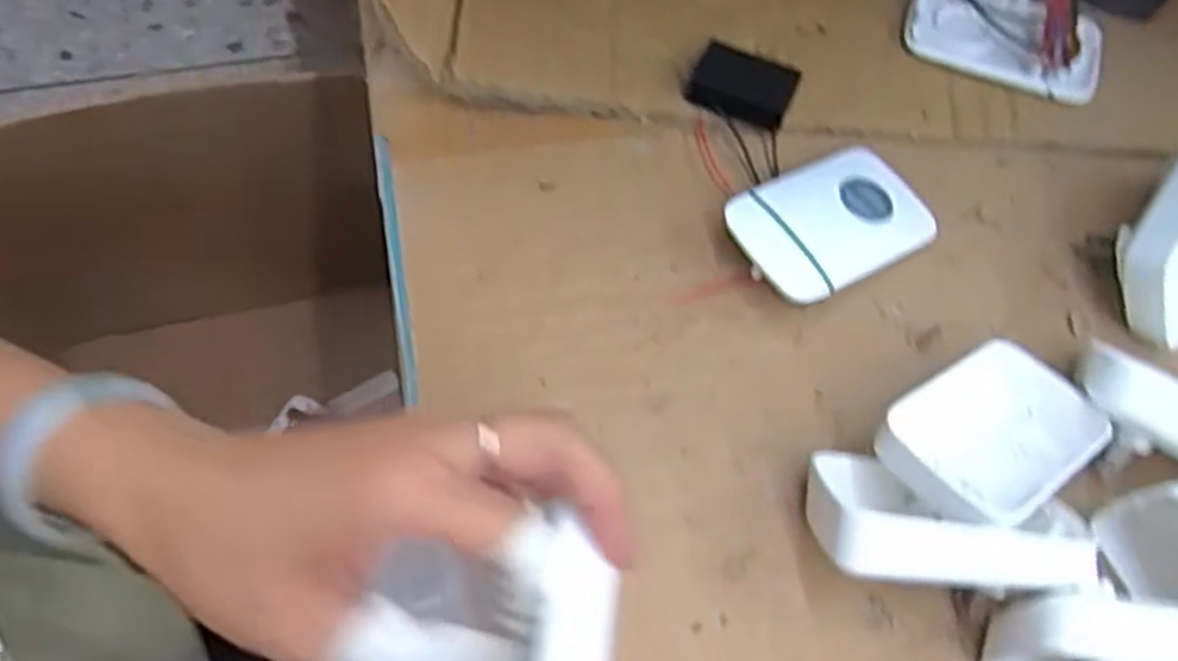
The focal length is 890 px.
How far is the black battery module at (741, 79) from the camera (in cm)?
42.9
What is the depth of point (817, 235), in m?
0.394
